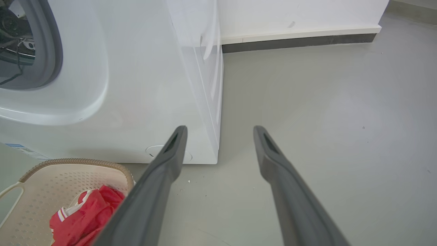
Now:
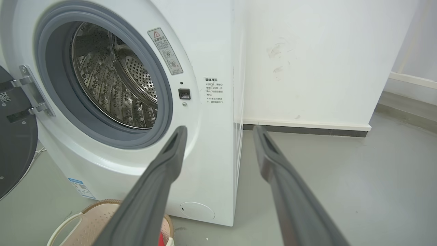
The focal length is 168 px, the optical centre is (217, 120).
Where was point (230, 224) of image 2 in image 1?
[214, 162]
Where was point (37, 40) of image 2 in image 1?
out of view
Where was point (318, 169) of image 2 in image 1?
[317, 86]
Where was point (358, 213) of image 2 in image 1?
[365, 130]
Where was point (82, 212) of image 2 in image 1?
[20, 180]
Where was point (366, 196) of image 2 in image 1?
[374, 109]
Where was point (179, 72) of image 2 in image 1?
out of view
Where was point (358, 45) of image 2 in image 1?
out of view
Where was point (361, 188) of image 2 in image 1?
[367, 101]
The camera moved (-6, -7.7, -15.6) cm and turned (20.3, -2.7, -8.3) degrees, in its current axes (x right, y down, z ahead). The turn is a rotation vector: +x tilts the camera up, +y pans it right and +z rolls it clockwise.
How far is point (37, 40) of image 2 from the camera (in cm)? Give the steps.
In image 1: out of view, so can't triangulate
Depth ≈ 33.9 cm
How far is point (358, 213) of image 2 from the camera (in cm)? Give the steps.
In image 1: (365, 130)
Lens distortion: too large to triangulate
Depth ≈ 57.3 cm
